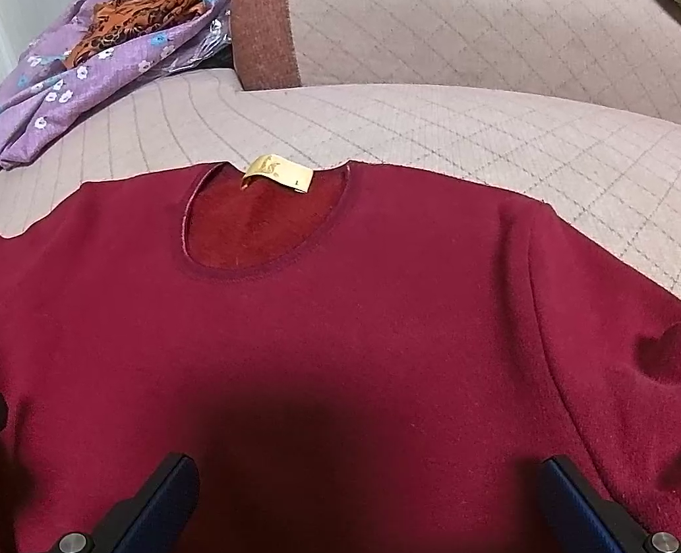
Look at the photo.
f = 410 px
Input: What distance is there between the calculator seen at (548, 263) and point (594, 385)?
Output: This photo doesn't show any calculator.
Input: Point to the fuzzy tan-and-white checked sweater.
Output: No fuzzy tan-and-white checked sweater in view, so I can't say.
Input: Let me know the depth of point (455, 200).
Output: 8.2 in, roughly.
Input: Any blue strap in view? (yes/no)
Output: No
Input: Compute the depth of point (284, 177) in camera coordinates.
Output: Depth: 9.3 in.
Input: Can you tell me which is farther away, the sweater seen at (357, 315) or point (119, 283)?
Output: Point (119, 283).
